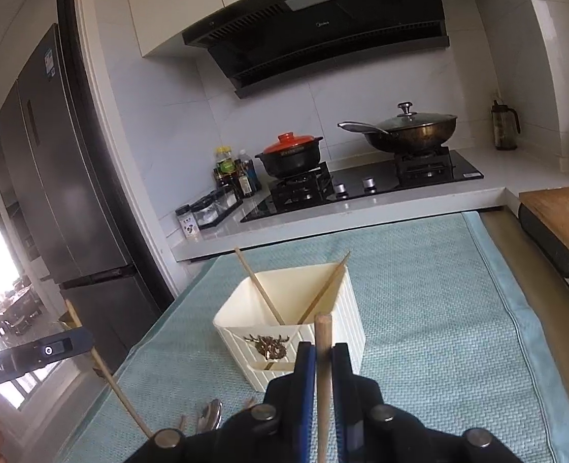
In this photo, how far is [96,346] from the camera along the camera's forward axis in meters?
1.557

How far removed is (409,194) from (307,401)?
78.2 cm

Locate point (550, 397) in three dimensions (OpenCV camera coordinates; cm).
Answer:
(29.2, 17.7, 21.2)

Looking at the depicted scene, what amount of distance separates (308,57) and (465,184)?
780 millimetres

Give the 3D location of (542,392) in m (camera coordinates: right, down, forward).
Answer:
(0.287, 0.174, 0.225)

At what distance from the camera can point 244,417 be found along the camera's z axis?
6.8 cm

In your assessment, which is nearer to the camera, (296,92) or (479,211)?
(479,211)

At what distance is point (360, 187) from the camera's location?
0.943m

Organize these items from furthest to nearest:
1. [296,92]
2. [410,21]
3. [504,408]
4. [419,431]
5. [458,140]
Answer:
[296,92] → [458,140] → [410,21] → [504,408] → [419,431]

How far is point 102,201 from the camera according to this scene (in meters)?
0.982

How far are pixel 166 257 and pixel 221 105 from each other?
0.784m

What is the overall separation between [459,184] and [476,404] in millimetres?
624

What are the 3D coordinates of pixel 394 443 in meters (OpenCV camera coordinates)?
(0.024, 0.048, 0.055)

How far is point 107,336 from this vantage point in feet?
4.628

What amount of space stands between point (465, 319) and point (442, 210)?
0.385m

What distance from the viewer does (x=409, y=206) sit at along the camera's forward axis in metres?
0.729

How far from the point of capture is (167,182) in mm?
1082

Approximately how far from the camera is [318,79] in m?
1.217

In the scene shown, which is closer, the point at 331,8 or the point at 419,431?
the point at 419,431

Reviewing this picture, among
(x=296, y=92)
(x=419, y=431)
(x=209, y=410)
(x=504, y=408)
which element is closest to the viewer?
(x=419, y=431)

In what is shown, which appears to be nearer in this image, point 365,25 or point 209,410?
point 209,410

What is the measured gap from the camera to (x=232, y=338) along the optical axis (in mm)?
361

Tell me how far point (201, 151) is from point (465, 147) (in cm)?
111.9
